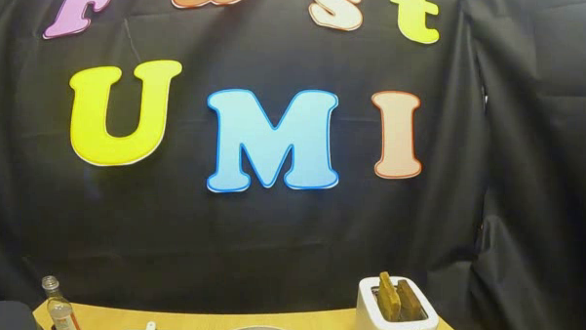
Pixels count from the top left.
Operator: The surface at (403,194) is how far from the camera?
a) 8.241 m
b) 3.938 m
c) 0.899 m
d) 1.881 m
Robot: c) 0.899 m
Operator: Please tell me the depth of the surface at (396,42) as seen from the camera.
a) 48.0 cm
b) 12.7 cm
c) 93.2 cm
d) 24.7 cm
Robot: c) 93.2 cm
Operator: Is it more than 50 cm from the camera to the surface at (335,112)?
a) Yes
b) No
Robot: a) Yes
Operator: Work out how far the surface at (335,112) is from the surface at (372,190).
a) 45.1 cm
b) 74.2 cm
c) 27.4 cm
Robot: c) 27.4 cm
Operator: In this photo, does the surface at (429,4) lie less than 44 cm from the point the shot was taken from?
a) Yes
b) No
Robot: b) No
